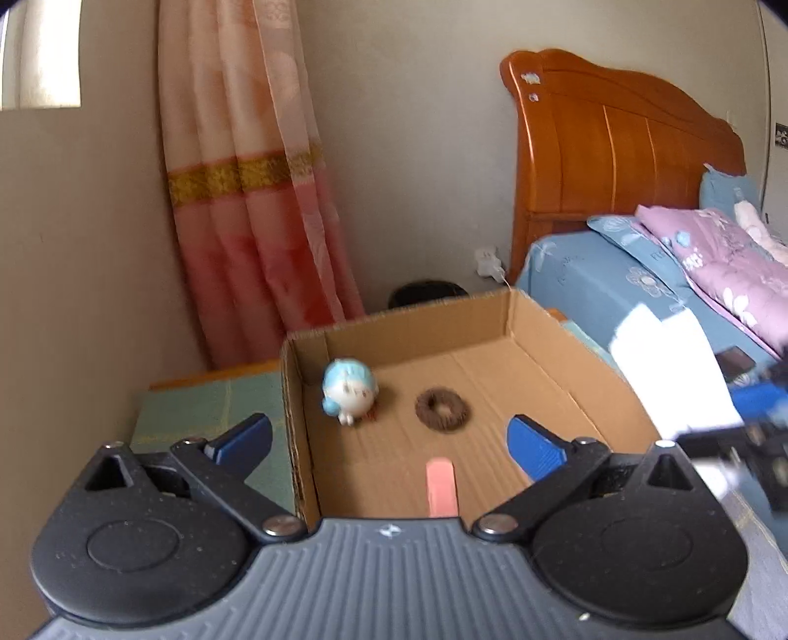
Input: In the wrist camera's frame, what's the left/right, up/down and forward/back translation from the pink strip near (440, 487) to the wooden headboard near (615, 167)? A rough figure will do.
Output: right 29 inches, up 26 inches, forward 29 inches
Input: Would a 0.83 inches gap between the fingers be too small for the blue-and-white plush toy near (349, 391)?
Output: yes
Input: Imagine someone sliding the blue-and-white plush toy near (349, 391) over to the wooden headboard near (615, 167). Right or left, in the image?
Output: right
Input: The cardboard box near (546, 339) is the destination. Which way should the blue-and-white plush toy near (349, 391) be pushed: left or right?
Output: right
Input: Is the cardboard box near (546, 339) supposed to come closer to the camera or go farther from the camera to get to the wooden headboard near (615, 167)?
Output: farther
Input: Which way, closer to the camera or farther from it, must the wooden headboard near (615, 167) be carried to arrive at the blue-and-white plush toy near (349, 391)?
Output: closer
